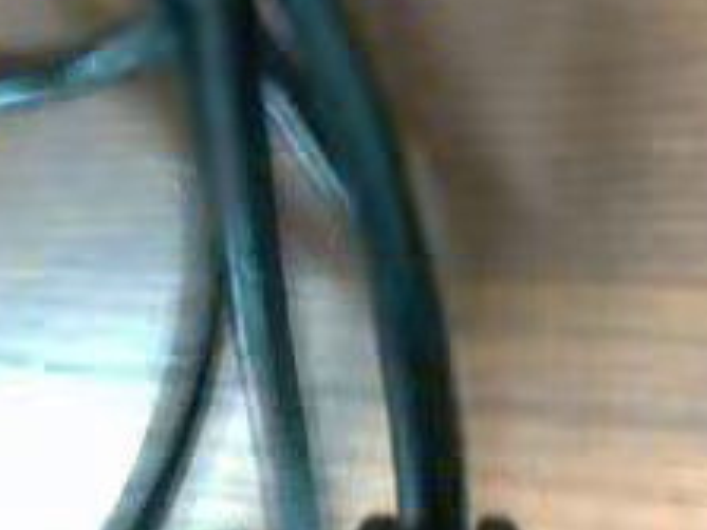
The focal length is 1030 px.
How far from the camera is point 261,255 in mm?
122

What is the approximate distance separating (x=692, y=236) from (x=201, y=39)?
0.057m

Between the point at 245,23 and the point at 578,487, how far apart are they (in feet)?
0.212

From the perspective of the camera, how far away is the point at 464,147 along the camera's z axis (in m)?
0.113

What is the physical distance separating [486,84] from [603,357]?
0.033 meters

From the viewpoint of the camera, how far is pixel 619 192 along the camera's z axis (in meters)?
0.106

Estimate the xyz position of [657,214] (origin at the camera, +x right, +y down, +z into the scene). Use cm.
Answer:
(3.2, -0.5, 10.5)

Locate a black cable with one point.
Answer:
(356, 182)

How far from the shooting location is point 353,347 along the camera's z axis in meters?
0.126

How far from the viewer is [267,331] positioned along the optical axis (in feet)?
0.413

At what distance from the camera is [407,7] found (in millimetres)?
111

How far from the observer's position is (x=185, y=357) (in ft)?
0.461

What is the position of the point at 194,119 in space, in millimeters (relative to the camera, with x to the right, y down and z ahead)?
(-19, -18, 128)

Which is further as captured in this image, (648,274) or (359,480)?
(359,480)

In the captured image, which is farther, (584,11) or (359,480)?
(359,480)

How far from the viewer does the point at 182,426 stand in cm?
14.4

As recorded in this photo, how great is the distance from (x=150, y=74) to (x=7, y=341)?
0.050 meters
